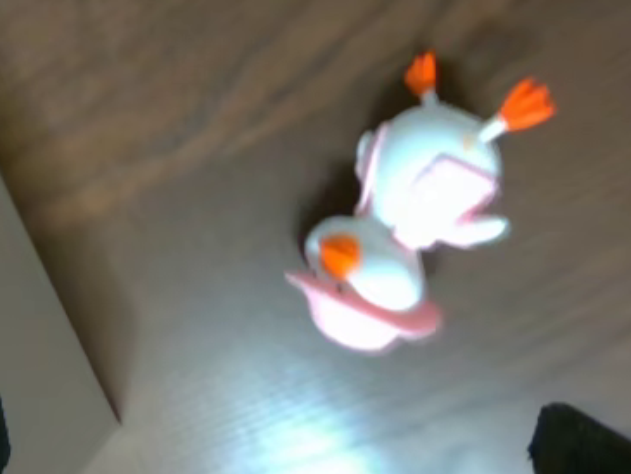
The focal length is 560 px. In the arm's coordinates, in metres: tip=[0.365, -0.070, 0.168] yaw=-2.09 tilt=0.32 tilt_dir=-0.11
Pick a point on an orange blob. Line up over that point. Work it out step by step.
Orange blob: pixel (341, 249)
Where the gripper would land: (309, 279)
Offset right in the image ≈ 0.012 m
Offset up in the image ≈ 0.013 m
Image right, in the arm's axes = (cos(yaw), sin(yaw)) = (cos(-2.09), sin(-2.09)) = (-0.496, -0.868)
Image up, in the arm's axes = (-sin(yaw), cos(yaw)) = (0.868, -0.496)
Move = offset right × image right + offset up × image up = 0.012 × (-0.496, -0.868) + 0.013 × (0.868, -0.496) = (0.005, -0.017) m
New position = tip + move = (0.365, -0.070) + (0.005, -0.017) = (0.370, -0.087) m
Distance to move = √(0.005² + (-0.017)²) = 0.018 m
Lined up to begin with (within 0.02 m)? 0.018 < 0.02, so yes
